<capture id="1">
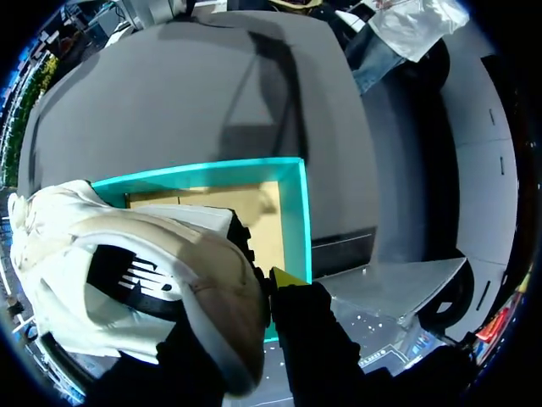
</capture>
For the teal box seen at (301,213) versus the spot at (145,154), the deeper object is the spot at (145,154).
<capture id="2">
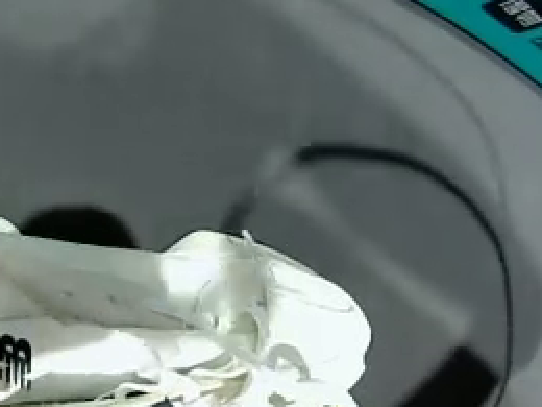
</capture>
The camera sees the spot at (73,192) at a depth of 224 millimeters.
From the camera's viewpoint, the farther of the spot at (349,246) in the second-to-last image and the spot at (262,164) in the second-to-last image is the spot at (349,246) in the second-to-last image.
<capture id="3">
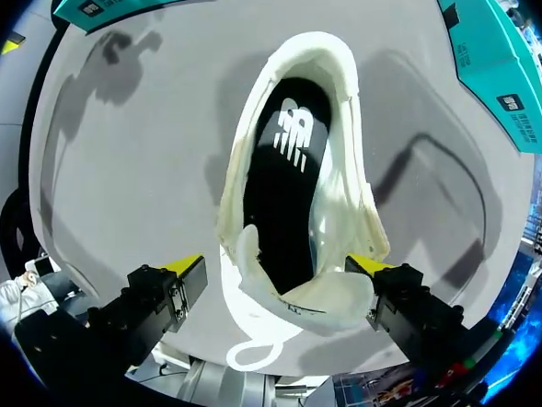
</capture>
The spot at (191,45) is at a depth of 171 millimeters.
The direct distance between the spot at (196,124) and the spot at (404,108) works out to 249 millimeters.
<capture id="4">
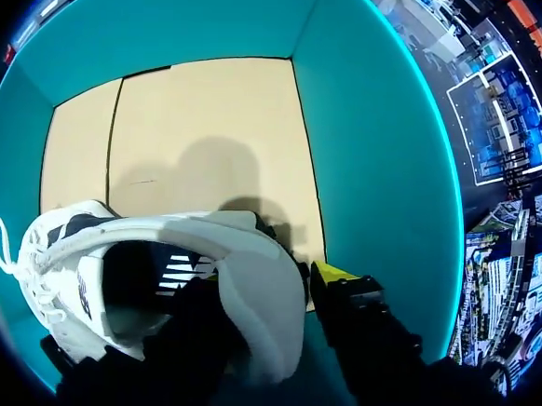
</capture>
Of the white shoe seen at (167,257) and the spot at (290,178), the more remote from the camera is the spot at (290,178).
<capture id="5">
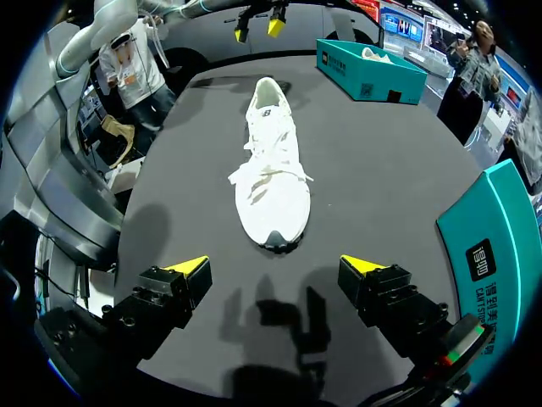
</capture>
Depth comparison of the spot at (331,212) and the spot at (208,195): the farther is the spot at (208,195).
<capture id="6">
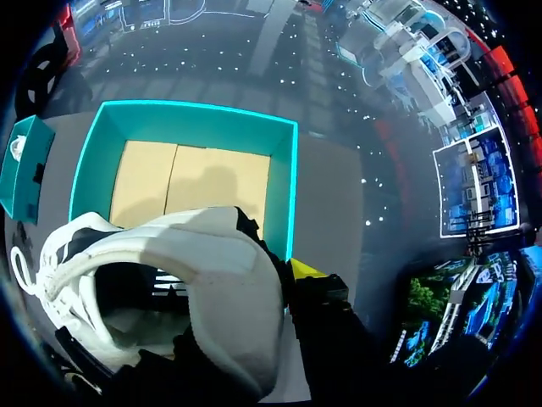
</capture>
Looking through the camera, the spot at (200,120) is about 268 millimeters away.
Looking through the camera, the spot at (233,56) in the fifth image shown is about 1977 millimeters away.
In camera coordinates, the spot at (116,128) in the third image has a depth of 197 millimeters.
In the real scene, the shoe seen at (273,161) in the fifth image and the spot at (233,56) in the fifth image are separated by 2699 millimeters, point to point.
